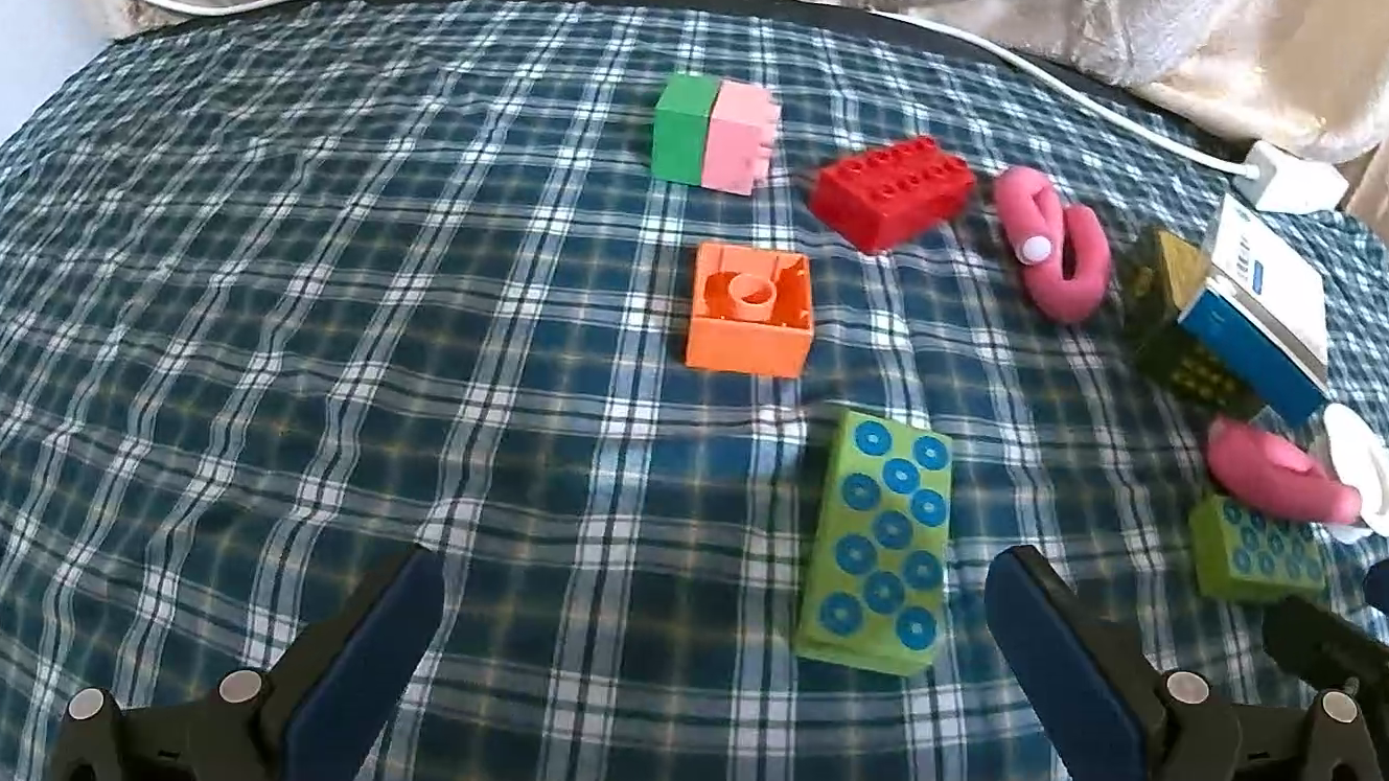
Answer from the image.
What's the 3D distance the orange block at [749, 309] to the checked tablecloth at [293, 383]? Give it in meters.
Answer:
0.132 meters
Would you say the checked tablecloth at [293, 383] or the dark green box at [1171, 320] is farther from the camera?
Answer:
The dark green box
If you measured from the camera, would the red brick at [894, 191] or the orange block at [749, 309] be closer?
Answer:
The orange block
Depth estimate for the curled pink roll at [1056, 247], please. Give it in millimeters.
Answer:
215 millimeters
